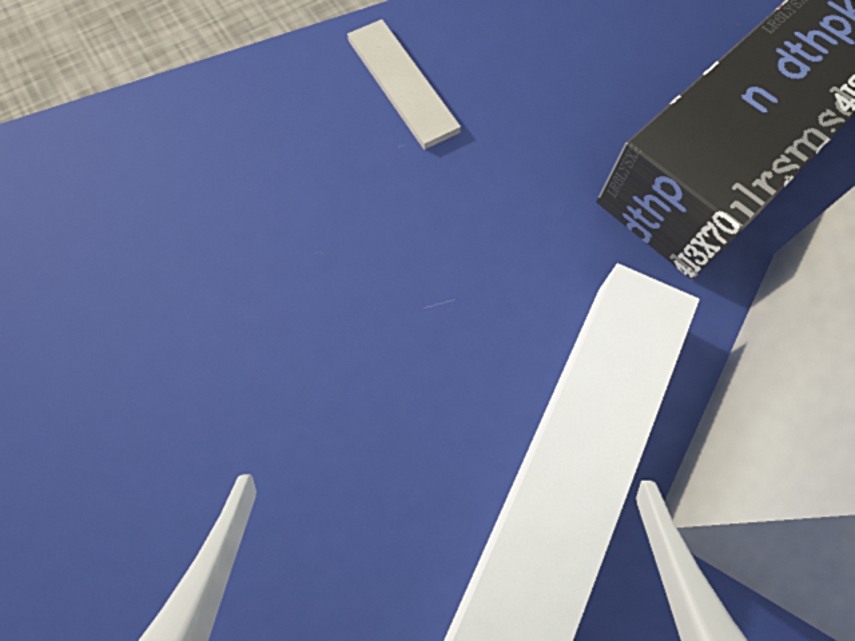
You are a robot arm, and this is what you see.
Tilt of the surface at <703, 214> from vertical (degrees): 0
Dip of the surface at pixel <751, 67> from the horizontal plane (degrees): 0
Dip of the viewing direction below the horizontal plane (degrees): 69
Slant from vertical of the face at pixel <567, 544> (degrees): 90
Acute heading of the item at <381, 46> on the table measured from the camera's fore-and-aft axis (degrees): 31
